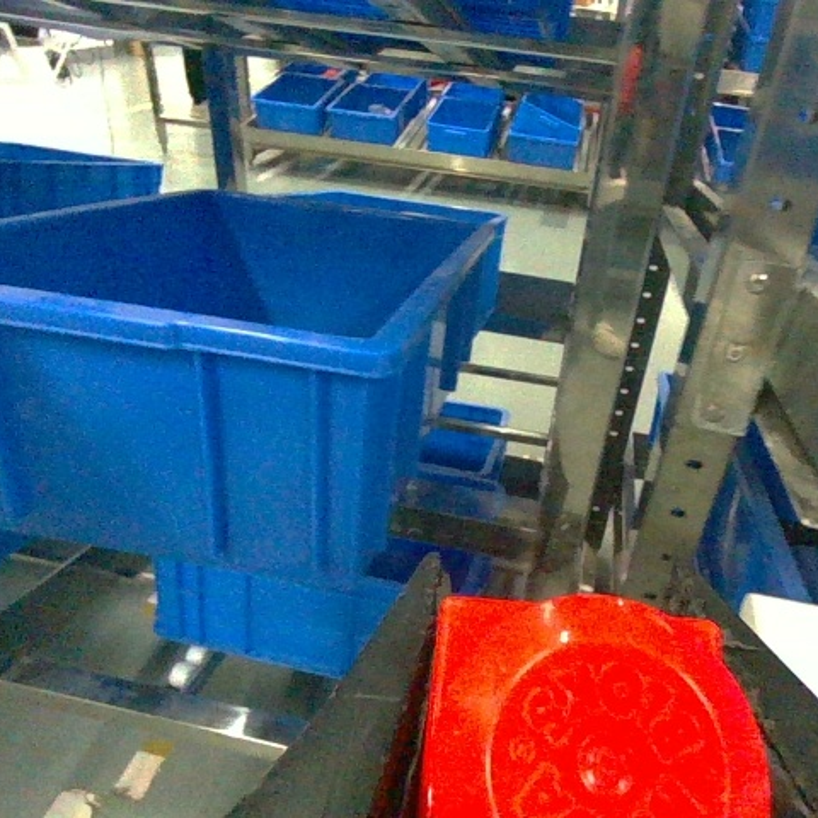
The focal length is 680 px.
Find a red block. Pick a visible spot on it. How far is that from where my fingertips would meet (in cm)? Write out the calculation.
Where the fingertips would meet: pixel (552, 576), depth ≈ 10.1 cm
Red block: pixel (588, 726), depth ≈ 6.4 cm
Ahead = object depth − fingertip depth = 6.4 − 10.1 = -3.7 cm
Right of the fingertips ≈ 0.0 cm
Down from the fingertips ≈ 0.6 cm
Total distance = √(ahead² + right² + down²) = √((-3.7)² + 0.0² + 0.6²) = 3.7 cm
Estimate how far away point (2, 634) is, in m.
0.83
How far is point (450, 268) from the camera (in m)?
0.54
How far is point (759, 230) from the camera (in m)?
0.42
